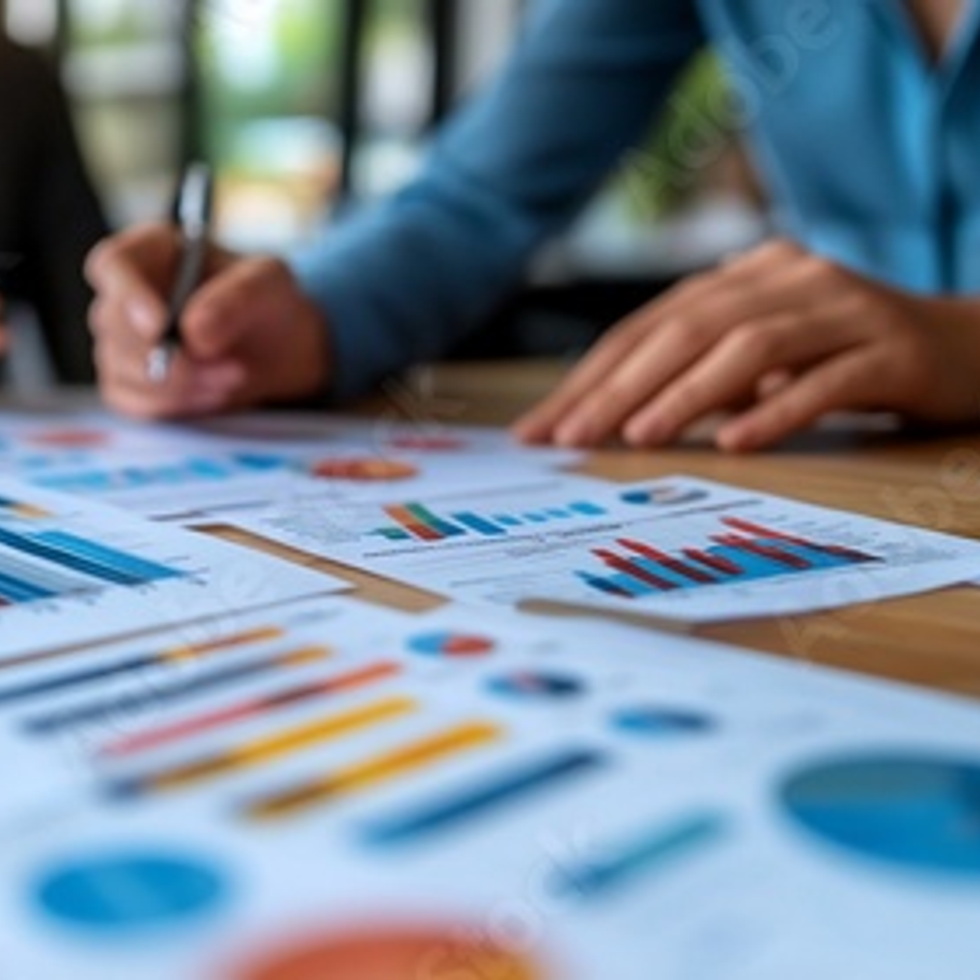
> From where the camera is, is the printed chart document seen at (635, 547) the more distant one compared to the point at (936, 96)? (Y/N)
N
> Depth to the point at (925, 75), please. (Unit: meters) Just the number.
1.166
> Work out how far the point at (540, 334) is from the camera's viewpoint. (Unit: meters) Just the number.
1.514
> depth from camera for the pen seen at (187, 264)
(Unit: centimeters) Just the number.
111.4
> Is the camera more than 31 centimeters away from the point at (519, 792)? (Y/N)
Y
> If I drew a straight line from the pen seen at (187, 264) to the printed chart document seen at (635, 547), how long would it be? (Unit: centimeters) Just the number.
35.6
